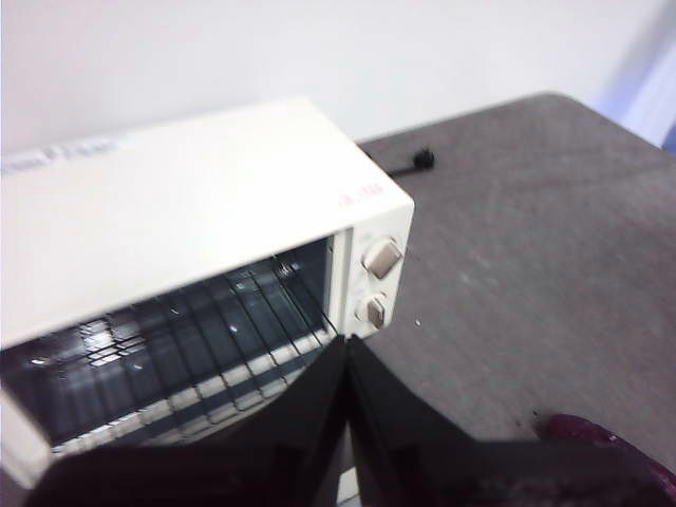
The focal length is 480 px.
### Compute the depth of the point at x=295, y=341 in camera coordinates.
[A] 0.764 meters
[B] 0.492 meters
B

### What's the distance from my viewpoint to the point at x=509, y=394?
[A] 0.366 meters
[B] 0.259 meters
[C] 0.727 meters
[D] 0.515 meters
D

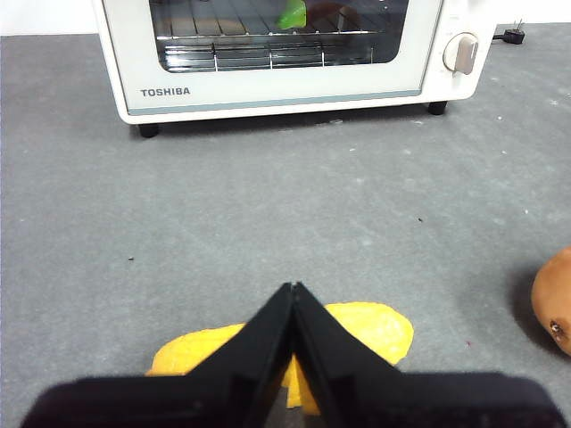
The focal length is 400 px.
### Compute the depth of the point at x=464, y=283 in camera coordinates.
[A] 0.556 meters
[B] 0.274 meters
B

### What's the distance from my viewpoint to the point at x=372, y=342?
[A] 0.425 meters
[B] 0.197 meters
B

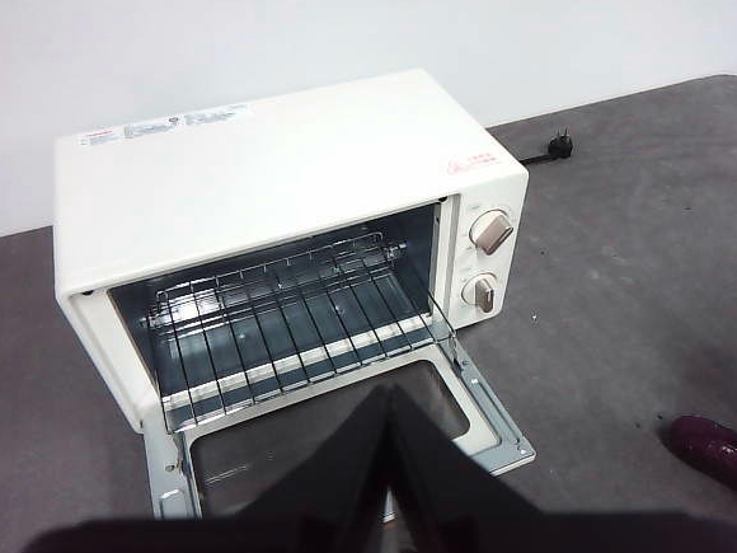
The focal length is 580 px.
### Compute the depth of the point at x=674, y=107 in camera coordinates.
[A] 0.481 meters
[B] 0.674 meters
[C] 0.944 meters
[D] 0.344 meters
C

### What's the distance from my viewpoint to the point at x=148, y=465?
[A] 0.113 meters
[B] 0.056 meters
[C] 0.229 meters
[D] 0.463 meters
D

